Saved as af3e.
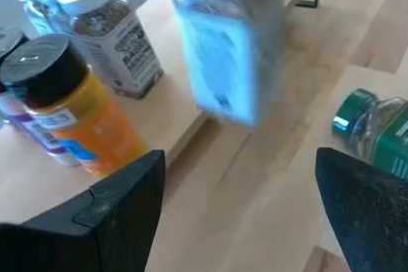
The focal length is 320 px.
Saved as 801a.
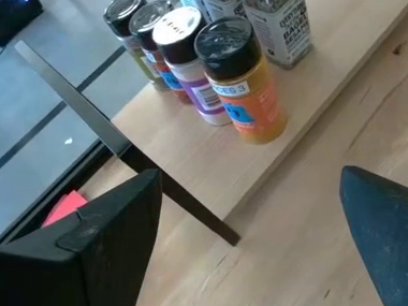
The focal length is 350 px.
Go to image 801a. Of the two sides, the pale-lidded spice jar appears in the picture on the right.
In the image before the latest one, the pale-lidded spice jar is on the left.
